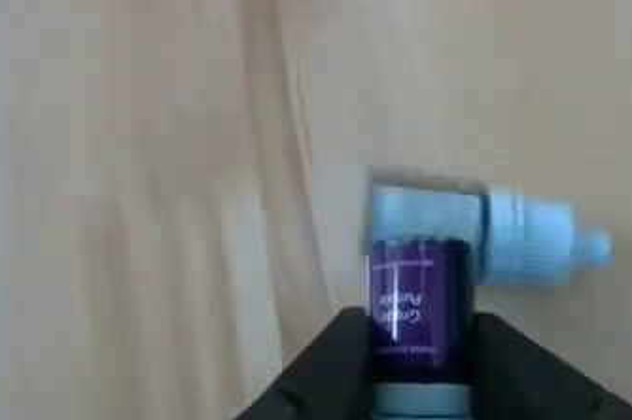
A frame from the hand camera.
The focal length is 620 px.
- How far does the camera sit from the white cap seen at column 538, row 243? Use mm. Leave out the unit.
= 123
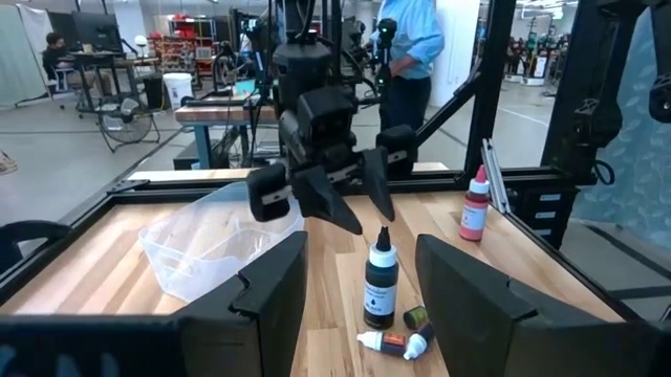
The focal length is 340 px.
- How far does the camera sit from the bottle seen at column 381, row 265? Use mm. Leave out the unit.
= 345
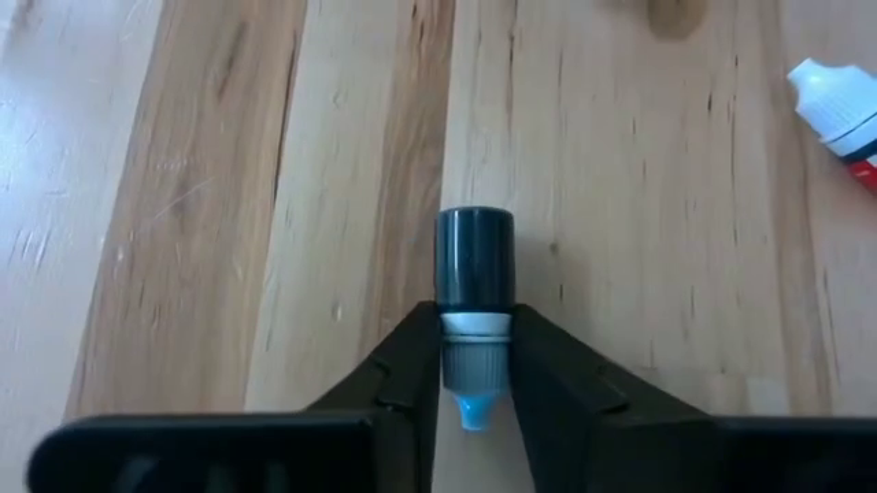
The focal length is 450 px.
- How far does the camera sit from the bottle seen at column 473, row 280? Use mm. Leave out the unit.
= 98
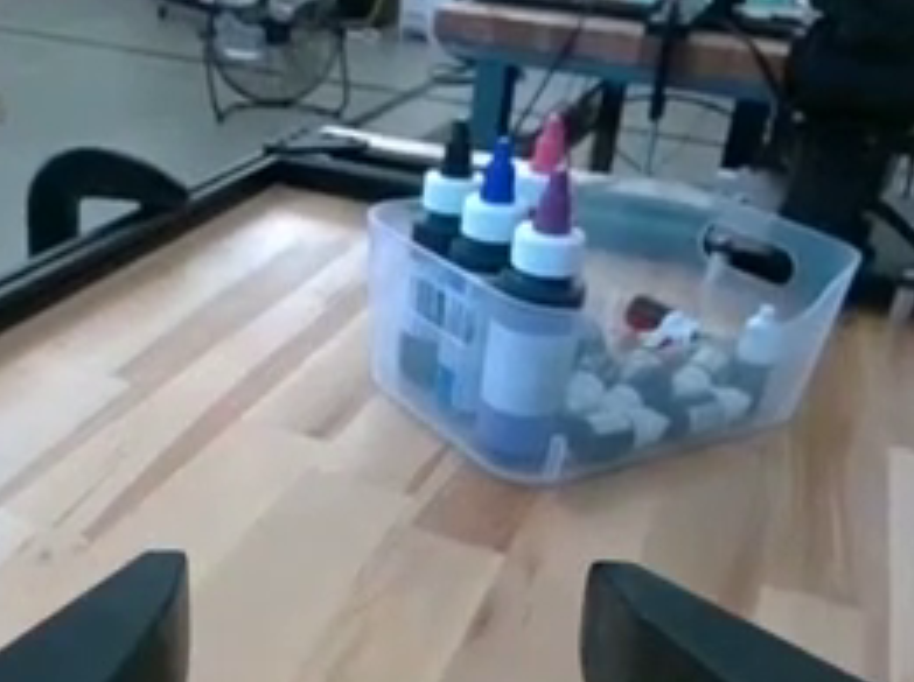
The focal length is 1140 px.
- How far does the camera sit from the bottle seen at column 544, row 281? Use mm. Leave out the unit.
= 445
